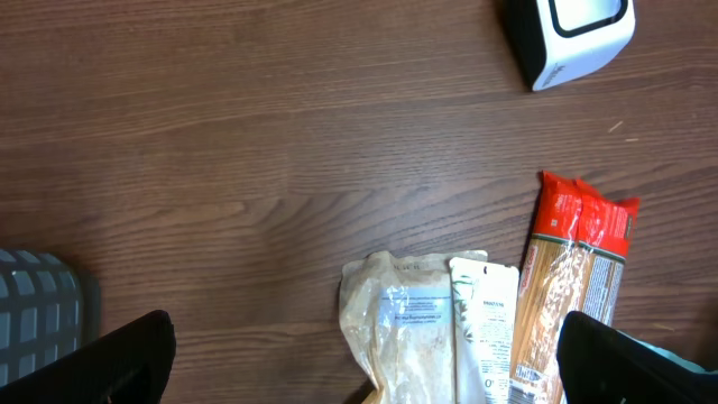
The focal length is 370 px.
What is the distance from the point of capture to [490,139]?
14.89 inches

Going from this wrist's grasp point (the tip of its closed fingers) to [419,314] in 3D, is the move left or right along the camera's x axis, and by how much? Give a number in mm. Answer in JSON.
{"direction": "right", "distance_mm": 53}

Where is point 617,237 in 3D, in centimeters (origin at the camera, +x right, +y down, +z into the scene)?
(23.6, 3.1, 33.2)

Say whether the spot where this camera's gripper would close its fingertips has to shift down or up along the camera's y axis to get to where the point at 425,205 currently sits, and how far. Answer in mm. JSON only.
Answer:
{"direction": "up", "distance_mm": 31}

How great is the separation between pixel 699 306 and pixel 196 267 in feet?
1.645

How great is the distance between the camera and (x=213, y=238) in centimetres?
36.4

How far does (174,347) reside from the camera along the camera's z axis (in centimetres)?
9.8

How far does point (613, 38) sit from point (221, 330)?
0.458m

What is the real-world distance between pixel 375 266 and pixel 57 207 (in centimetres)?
32.9

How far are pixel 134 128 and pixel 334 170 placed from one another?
21.5 cm

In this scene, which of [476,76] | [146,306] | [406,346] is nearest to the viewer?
[406,346]

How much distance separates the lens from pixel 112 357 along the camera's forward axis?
0.237 feet

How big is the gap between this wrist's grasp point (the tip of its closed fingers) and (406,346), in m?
0.246

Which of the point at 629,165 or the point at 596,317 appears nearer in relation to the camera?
the point at 596,317

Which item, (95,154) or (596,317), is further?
(95,154)

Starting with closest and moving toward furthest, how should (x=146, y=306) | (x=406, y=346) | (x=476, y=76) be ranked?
1. (x=406, y=346)
2. (x=146, y=306)
3. (x=476, y=76)

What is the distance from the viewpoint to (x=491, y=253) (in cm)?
36.4

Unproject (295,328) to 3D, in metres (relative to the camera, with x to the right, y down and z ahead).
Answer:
(-0.063, 0.122, 0.354)

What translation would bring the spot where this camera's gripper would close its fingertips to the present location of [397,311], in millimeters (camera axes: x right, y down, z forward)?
(34, 62, 228)

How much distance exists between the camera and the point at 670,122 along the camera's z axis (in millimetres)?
382

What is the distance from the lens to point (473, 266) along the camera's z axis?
34.3cm

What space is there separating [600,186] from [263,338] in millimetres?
374

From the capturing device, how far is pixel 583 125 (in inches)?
15.00

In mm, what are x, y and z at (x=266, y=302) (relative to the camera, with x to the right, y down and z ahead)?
(-93, 97, 357)

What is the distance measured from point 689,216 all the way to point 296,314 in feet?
1.350

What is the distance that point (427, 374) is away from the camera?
0.319 metres
